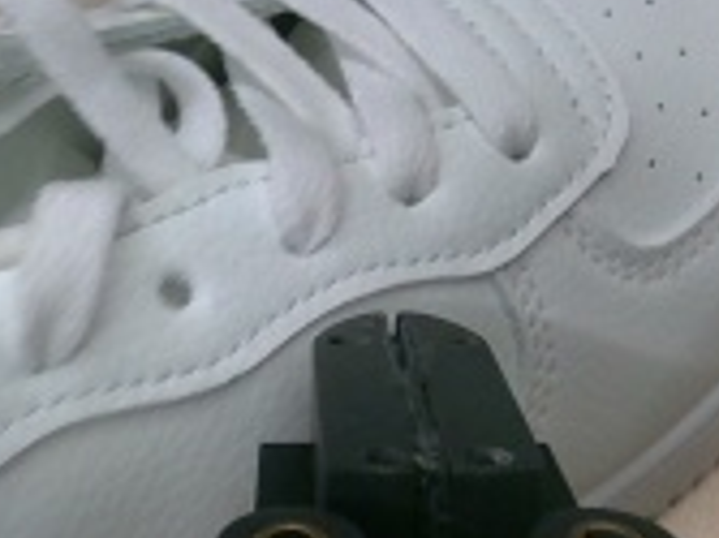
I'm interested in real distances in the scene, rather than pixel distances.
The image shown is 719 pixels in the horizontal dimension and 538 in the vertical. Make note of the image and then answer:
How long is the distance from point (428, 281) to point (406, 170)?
1.5 cm

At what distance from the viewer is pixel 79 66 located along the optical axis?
11.6cm

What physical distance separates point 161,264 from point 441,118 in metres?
0.047

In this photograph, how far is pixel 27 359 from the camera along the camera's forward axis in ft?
0.302

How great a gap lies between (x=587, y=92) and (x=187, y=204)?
0.207 ft

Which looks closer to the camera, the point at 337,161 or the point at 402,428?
the point at 402,428

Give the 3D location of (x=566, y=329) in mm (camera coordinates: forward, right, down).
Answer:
(124, 27, 8)

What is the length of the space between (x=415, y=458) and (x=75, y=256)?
42 millimetres

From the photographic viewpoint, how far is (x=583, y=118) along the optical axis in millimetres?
135

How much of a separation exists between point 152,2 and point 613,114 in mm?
68

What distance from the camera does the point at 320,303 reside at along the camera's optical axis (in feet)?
0.352

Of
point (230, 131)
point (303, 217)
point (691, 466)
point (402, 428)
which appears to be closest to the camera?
point (402, 428)

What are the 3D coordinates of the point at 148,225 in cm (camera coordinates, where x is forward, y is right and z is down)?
(10.4, -2.4, -0.5)

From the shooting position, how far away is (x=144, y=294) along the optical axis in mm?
99

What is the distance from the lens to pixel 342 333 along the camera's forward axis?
102 mm

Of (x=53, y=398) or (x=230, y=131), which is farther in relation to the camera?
(x=230, y=131)

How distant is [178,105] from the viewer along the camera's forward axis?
0.128 metres

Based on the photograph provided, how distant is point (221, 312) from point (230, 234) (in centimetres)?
1.1

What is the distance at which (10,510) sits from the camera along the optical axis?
0.088 m

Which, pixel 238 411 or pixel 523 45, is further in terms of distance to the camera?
pixel 523 45

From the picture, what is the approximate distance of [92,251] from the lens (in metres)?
0.096

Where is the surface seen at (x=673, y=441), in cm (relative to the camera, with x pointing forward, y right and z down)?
(14.3, 4.8, 2.6)

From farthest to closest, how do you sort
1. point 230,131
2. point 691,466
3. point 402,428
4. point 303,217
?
point 691,466, point 230,131, point 303,217, point 402,428
